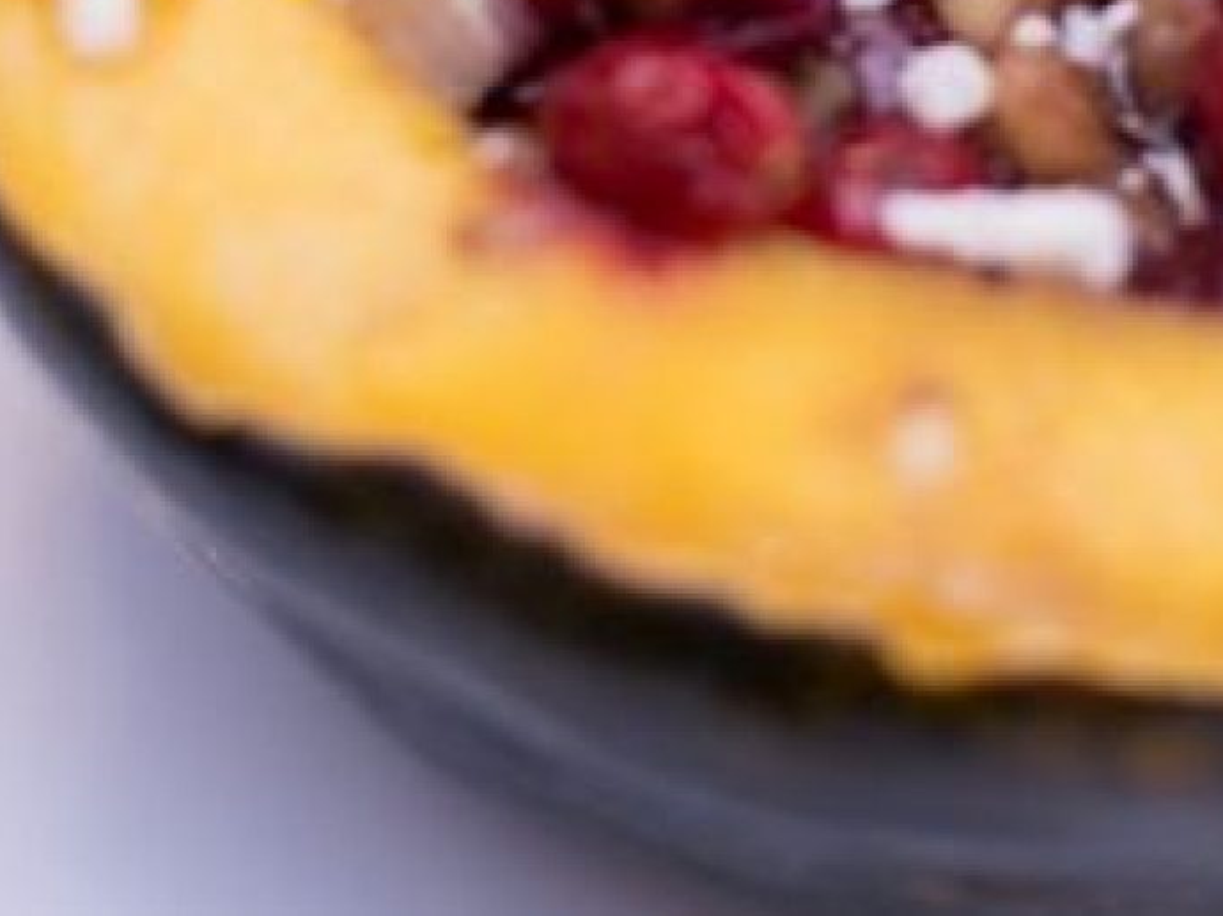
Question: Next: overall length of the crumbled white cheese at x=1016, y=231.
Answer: around 0.5in

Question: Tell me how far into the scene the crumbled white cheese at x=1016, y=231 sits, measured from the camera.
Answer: around 14.7in

